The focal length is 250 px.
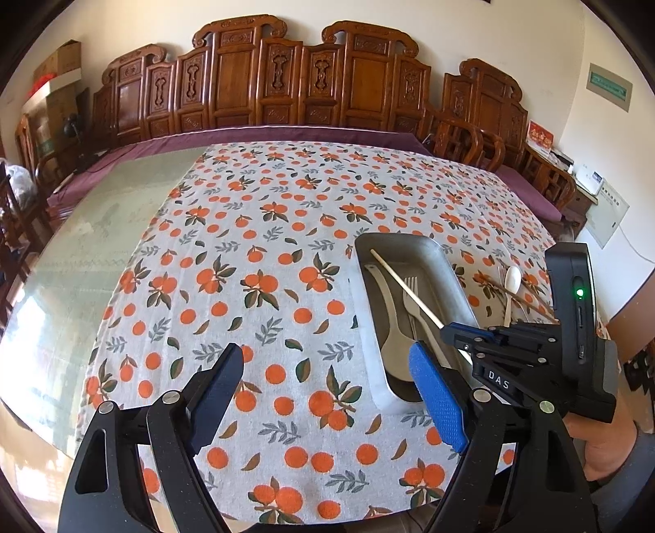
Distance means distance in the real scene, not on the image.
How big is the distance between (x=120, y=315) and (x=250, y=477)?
0.256m

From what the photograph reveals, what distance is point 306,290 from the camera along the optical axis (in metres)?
0.310

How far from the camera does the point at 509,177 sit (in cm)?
102.2

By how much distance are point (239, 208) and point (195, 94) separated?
1169 millimetres

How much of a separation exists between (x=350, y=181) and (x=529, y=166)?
153.0 cm

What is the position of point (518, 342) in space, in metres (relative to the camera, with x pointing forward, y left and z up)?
(0.175, -0.173, -0.057)

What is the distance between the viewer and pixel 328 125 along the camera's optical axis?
1.151m

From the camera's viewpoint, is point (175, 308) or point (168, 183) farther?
point (168, 183)

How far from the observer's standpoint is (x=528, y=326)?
0.182 m

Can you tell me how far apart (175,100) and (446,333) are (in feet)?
5.223

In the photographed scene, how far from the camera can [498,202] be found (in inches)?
22.35

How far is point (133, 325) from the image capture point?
24.6 centimetres

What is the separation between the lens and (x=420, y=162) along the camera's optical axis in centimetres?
64.5

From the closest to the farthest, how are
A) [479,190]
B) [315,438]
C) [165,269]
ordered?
[315,438], [165,269], [479,190]

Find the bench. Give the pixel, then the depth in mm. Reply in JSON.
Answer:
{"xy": [280, 78], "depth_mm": 973}

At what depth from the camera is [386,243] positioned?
12.77 inches

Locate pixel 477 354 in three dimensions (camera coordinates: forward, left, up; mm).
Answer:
(160, -113, -57)

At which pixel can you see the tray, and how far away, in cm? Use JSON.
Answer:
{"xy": [426, 246], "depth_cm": 32.5}

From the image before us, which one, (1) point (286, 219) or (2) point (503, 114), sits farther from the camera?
(2) point (503, 114)
